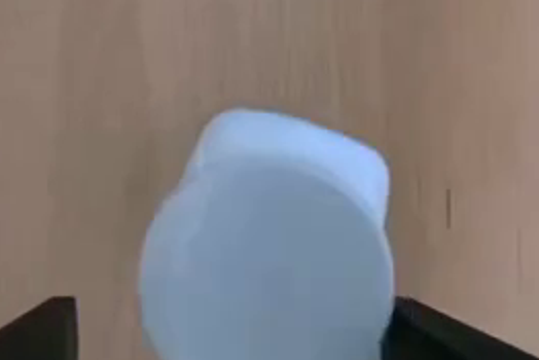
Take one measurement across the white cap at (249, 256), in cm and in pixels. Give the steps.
True span ≈ 4.0 cm
Opposite edges: (151, 225), (394, 303)
Apparent span = √((394 − 151)² + (303 − 225)²) = 255 px
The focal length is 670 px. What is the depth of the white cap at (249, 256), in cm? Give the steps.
Depth = focal length × true span / apparent span = 670 × 4.0 / 255 = 10.5 cm
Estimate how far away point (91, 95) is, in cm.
19.2
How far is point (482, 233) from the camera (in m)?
0.225
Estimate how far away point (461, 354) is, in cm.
8.4
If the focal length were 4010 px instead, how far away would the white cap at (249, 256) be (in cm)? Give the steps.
Depth = focal length × true span / apparent span = 4010 × 4.0 / 255 = 62.9 cm
